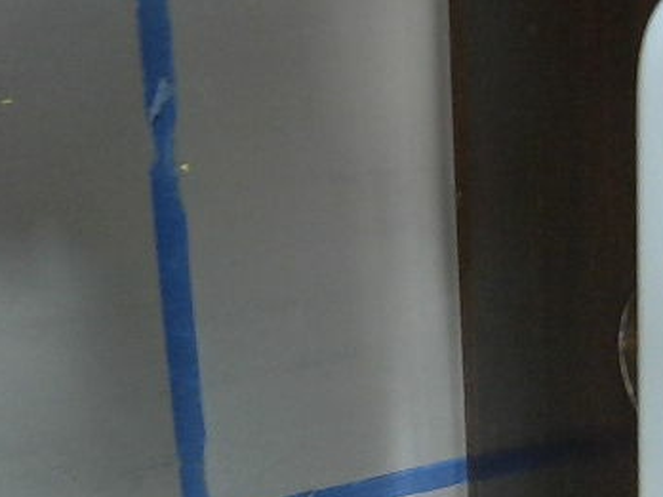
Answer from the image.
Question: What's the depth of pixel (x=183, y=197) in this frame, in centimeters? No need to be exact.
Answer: Maybe 28 cm.

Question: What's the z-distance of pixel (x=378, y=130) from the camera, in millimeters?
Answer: Roughly 301 mm.

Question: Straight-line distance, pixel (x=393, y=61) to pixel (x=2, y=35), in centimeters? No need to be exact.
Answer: 12 cm or so.

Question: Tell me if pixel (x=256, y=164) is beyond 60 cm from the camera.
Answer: No.

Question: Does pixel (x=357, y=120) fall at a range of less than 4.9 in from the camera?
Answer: No.

